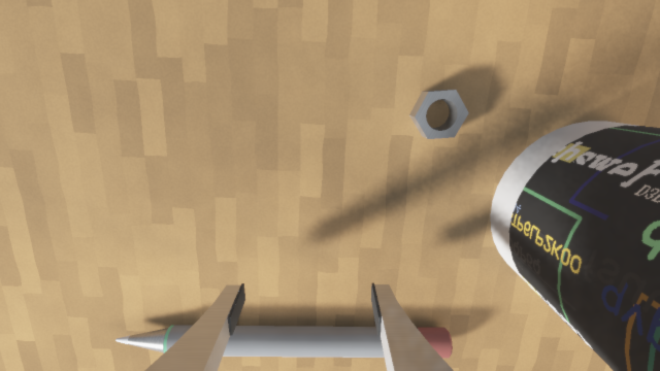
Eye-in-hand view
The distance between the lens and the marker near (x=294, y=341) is 14.0 centimeters.
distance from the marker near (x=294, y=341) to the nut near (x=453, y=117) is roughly 10.8 centimeters
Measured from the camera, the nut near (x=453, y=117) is 11.9 centimeters away.
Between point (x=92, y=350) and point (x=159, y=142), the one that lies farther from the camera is point (x=92, y=350).
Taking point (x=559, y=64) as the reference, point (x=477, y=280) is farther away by 2.5 centimeters.
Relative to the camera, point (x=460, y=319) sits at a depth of 15.0 centimeters.
